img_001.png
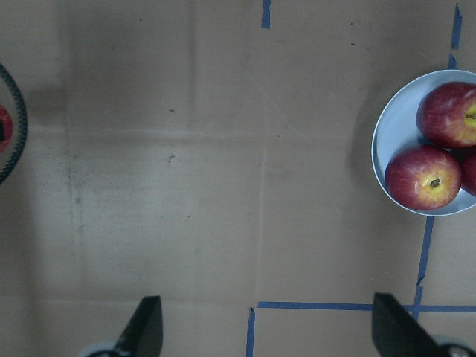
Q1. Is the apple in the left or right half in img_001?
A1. right

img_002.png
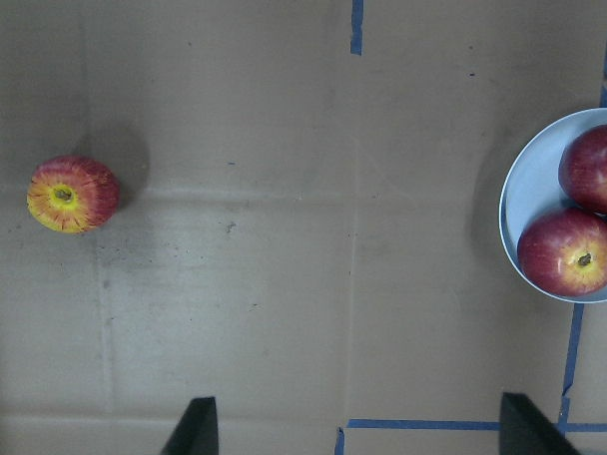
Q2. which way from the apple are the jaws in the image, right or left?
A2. right

